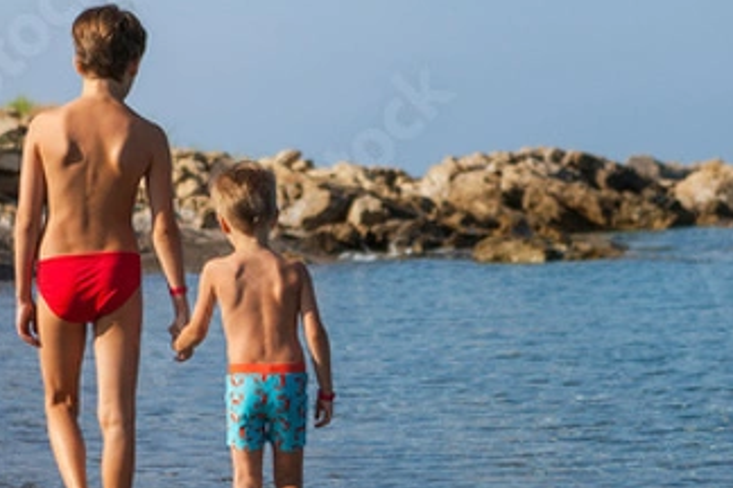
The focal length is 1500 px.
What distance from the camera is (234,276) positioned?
5748mm

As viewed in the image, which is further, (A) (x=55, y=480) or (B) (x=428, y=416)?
(B) (x=428, y=416)

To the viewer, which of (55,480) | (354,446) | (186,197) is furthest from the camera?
(186,197)

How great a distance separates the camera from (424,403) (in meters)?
11.5

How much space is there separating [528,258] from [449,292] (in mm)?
7196

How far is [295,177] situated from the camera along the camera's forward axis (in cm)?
3627

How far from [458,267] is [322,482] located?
68.9ft

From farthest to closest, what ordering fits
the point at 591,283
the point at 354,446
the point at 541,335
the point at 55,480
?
the point at 591,283 → the point at 541,335 → the point at 354,446 → the point at 55,480

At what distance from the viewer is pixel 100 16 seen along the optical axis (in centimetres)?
564

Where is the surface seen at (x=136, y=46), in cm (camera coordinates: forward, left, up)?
(572, 88, 76)

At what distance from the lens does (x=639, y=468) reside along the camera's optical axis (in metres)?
8.71

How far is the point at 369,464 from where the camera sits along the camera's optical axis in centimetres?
872

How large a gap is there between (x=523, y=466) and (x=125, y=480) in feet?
11.1

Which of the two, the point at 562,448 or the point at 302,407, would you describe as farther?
the point at 562,448

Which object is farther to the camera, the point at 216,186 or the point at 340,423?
the point at 340,423

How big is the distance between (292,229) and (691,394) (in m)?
21.3

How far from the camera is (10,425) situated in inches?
377

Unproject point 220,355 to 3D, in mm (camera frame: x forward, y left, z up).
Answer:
(14650, 1432, -1099)

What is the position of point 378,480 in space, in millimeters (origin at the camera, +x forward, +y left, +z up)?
(8249, -68, -1301)

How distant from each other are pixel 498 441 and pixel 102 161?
4691mm

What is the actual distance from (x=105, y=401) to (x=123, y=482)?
1.19ft

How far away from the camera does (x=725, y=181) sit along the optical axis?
4818 centimetres

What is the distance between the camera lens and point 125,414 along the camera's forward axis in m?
5.86
